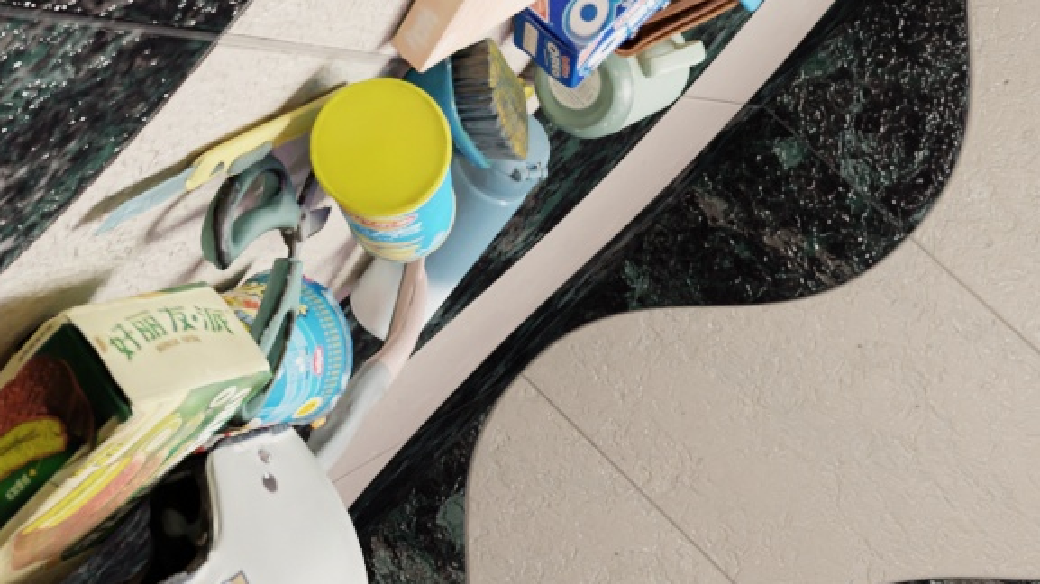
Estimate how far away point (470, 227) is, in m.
1.19
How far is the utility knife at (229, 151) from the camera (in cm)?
81.8
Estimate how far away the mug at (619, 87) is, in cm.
121.6
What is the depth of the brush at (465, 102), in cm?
98.3
